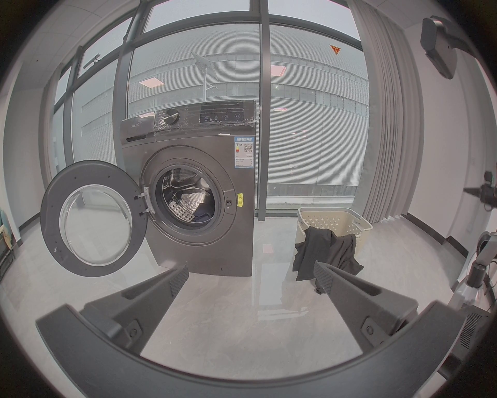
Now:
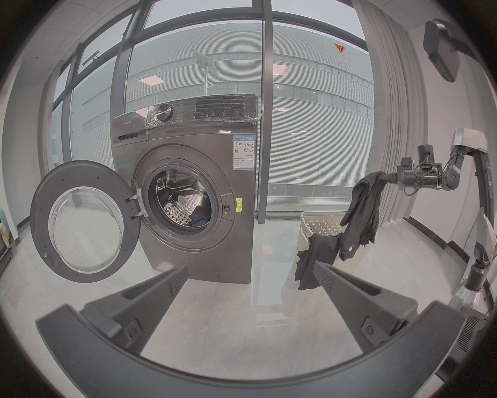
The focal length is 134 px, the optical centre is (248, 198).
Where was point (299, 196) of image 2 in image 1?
[298, 194]
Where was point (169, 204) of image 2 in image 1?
[173, 203]
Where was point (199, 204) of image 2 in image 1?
[202, 201]
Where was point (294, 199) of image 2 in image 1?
[292, 197]
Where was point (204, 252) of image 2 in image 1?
[207, 246]
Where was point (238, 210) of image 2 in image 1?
[240, 204]
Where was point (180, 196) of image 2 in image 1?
[183, 194]
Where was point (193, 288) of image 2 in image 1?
[197, 282]
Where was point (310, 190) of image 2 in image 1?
[308, 188]
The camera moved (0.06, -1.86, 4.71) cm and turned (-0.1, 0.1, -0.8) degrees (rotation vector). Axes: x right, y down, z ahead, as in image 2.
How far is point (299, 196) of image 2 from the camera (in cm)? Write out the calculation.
In image 1: (298, 194)
Lens distortion: small
Corrected for the turn = (298, 194) rotated by (0.1, -0.1, 0.8) degrees = (298, 194)
Disparity in y = 194 − 196 = -2 px, too small to triangulate
Estimated depth ≈ 129.5 cm
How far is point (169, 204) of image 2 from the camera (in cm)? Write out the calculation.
In image 1: (173, 203)
Lens distortion: too large to triangulate
Estimated depth ≈ 73.2 cm
